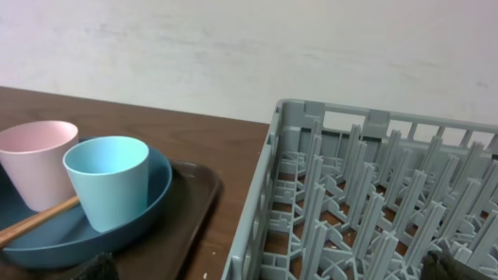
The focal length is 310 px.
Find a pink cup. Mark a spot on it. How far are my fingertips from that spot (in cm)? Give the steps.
Where the fingertips would meet: at (261, 279), depth ≈ 9.5 cm
Pink cup: at (35, 167), depth ≈ 29.5 cm
Forward = object depth − fingertip depth = 29.5 − 9.5 = 20.0 cm
Right of the fingertips ≈ -22.1 cm
Down from the fingertips ≈ -3.4 cm
Straight-line distance = √(forward² + right² + down²) = √(20.0² + (-22.1)² + (-3.4)²) = 30.0 cm
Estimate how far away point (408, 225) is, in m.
0.363
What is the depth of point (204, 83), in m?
0.604
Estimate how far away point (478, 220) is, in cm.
38.0
